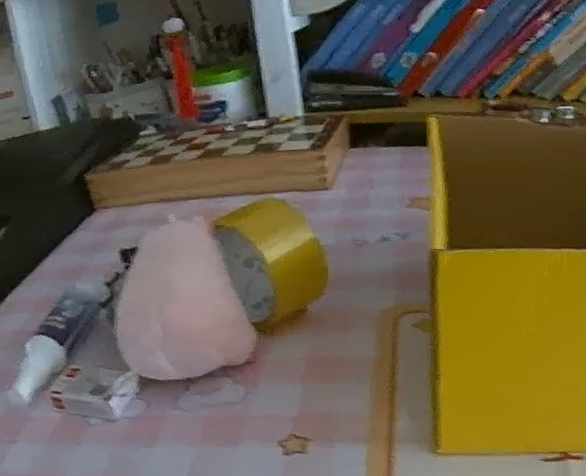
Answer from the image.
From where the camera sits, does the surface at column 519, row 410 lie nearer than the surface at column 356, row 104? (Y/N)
Y

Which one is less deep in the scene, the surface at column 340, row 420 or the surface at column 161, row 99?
The surface at column 340, row 420, by the look of it.

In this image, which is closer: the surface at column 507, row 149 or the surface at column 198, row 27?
Should be the surface at column 507, row 149.

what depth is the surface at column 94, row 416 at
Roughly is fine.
I'd say 36 cm.

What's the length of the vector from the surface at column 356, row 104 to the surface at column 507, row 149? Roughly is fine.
Straight line: 38 cm.

